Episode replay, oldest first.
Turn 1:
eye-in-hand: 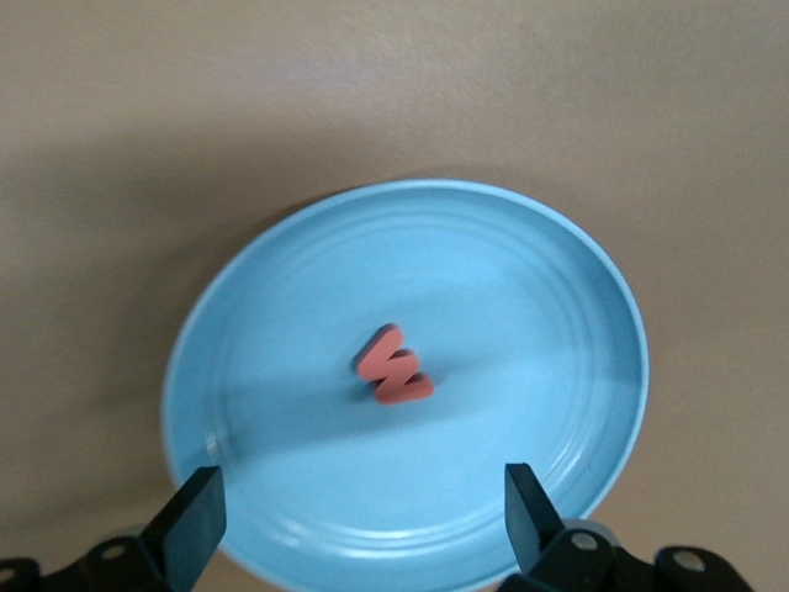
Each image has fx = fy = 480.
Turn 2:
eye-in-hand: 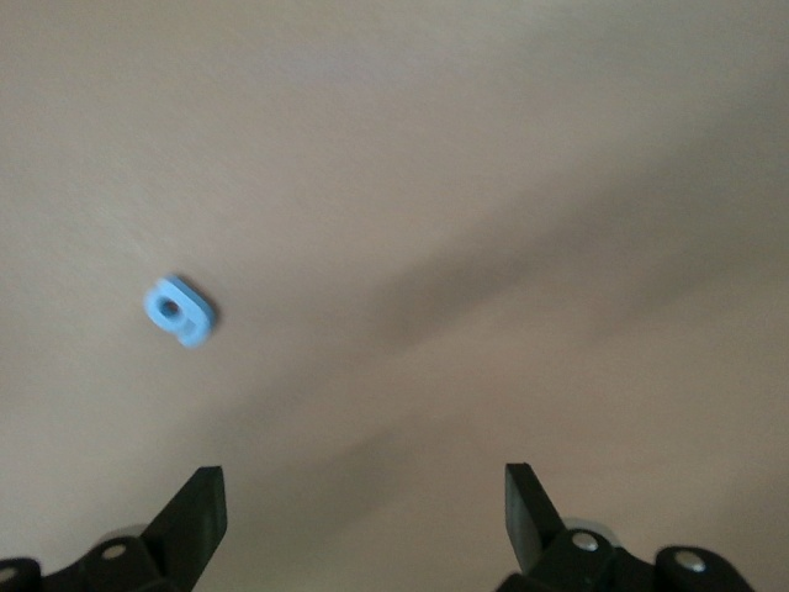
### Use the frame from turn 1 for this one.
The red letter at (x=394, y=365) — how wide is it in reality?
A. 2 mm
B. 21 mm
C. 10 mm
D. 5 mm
B

